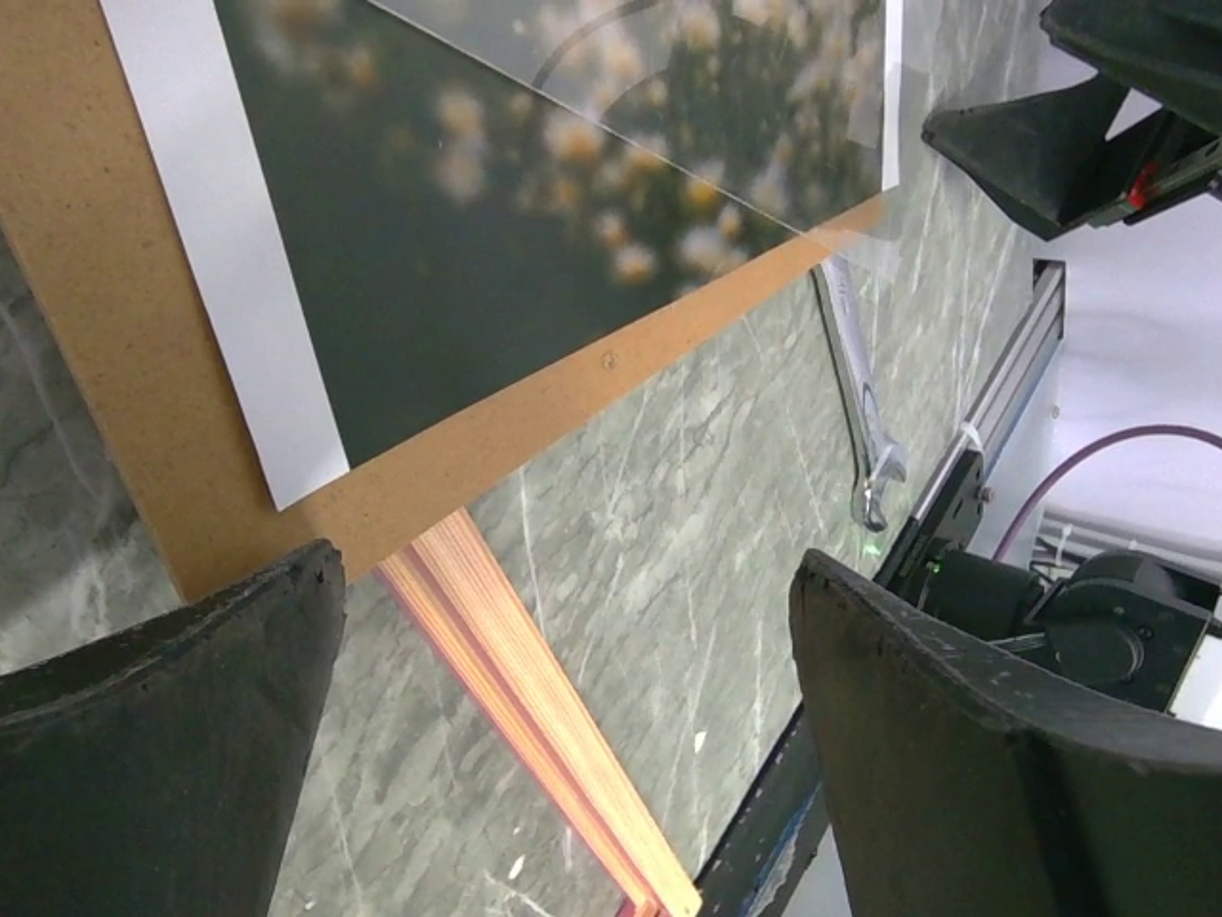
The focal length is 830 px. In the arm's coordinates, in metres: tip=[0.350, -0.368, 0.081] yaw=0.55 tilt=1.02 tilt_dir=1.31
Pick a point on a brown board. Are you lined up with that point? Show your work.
Brown board: pixel (20, 58)
Going straight down, the gripper lands at: (422, 511)
Gap right in the picture: about -0.063 m
Gap up in the picture: about 0.079 m
Picture right, in the arm's axes = (cos(yaw), sin(yaw)) = (cos(0.55), sin(0.55)) = (0.853, 0.523)
Picture up, in the arm's axes = (-sin(yaw), cos(yaw)) = (-0.523, 0.853)
Move = gap right * picture right + gap up * picture up = -0.063 * (0.853, 0.523) + 0.079 * (-0.523, 0.853) = (-0.095, 0.034) m
New position = tip + move = (0.350, -0.368) + (-0.095, 0.034) = (0.255, -0.334) m
Length of the move = sqrt((-0.095)^2 + 0.034^2) = 0.101 m
Lined up (within 0.02 m)? 0.101 >= 0.02, so no
